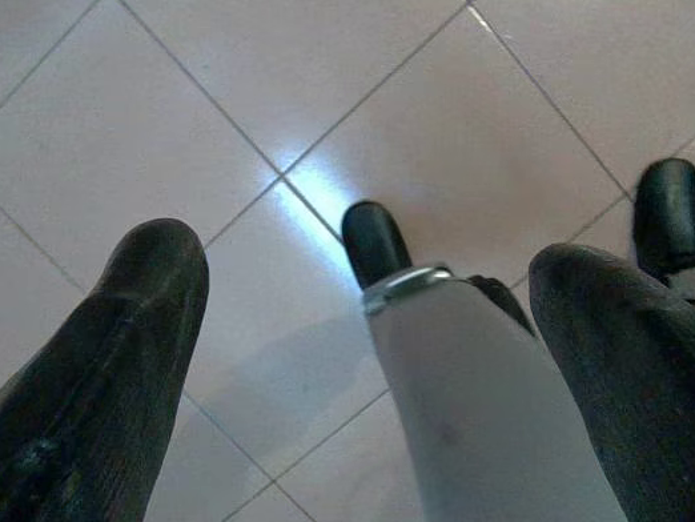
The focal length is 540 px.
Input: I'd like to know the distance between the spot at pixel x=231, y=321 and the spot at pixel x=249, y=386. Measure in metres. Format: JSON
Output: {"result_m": 0.09}
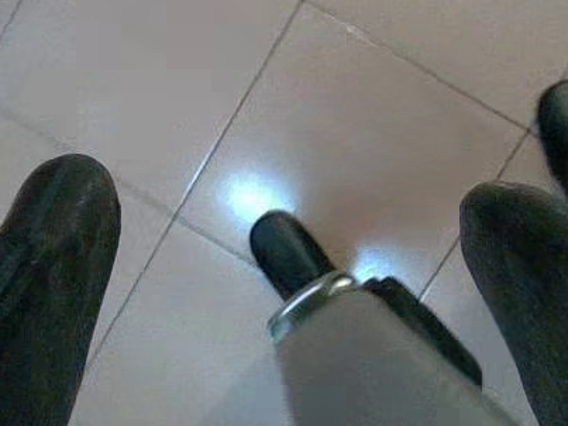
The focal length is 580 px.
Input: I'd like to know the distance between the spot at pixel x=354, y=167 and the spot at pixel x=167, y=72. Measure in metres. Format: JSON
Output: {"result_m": 0.24}
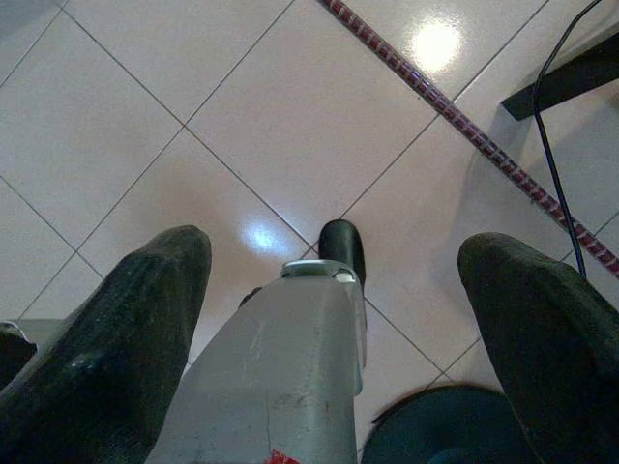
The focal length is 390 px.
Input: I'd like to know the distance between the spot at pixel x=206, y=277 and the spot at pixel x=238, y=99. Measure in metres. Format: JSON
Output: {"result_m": 0.57}
